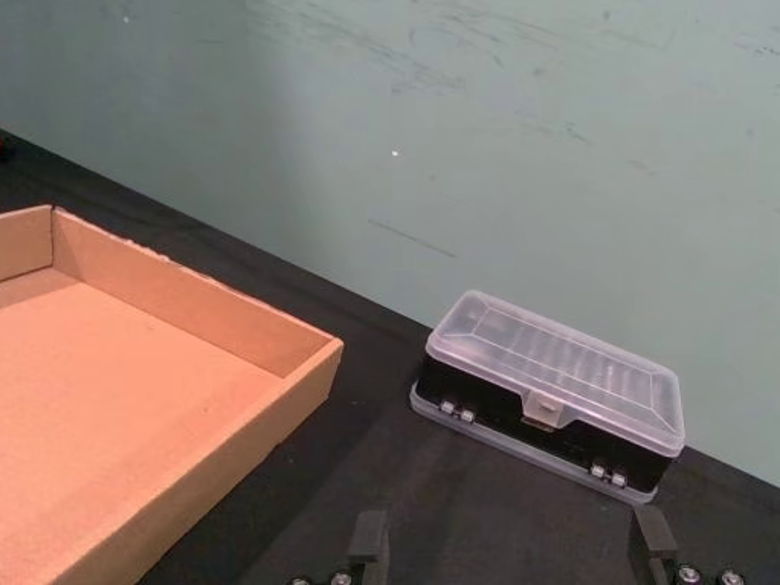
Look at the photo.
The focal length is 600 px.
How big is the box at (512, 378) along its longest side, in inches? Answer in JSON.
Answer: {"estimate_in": 6.0}
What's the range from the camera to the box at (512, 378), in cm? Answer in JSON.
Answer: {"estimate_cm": 34.0}
